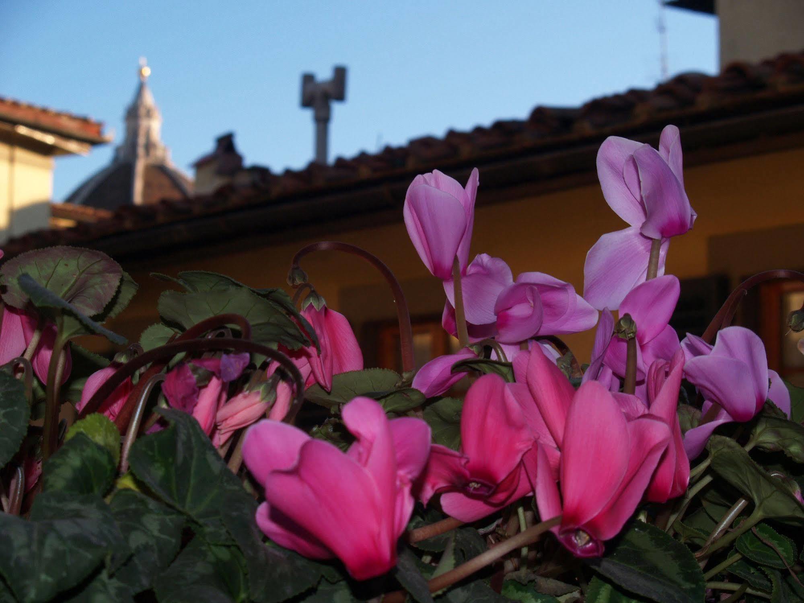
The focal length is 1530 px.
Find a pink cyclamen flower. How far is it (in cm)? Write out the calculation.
Pixel: (339, 486)
Endpoints: (265, 492), (415, 479)
Span in the image = √((415 - 265)² + (492 - 479)²) = 151 px
Real span ≈ 4.5 cm
Distance from the camera = focal length × real span / span in the image = 1530 × 4.5 / 151 = 45.6 cm
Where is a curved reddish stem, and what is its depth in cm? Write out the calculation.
Pixel: (190, 347)
Endpoints: (89, 399), (290, 360)
Span in the image = √((290 - 89)² + (399 - 360)²) = 205 px
Real span ≈ 6.9 cm
Distance from the camera = focal length × real span / span in the image = 1530 × 6.9 / 205 = 51.5 cm
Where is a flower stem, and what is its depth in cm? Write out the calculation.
Pixel: (390, 280)
Endpoints: (322, 242), (414, 369)
Span in the image = √((414 - 322)² + (369 - 242)²) = 157 px
Real span ≈ 6.3 cm
Distance from the camera = focal length × real span / span in the image = 1530 × 6.3 / 157 = 61.4 cm
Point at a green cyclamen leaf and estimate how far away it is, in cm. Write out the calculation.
Pixel: (236, 305)
Endpoints: (159, 298), (305, 337)
Span in the image = √((305 - 159)² + (337 - 298)²) = 151 px
Real span ≈ 5.7 cm
Distance from the camera = focal length × real span / span in the image = 1530 × 5.7 / 151 = 57.8 cm
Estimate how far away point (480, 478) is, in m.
0.515
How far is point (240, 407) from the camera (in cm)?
54.7
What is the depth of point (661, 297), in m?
0.579
